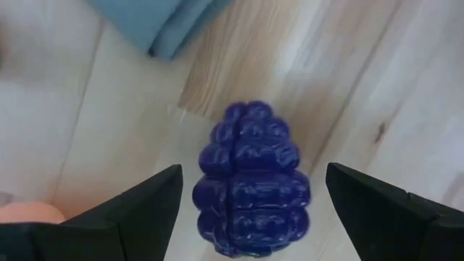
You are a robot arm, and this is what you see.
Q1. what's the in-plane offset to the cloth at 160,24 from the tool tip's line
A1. 3.9 centimeters to the left, 6.3 centimeters up.

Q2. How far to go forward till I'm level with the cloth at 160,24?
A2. 0.6 centimeters.

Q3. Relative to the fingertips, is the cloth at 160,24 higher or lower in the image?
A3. Higher.

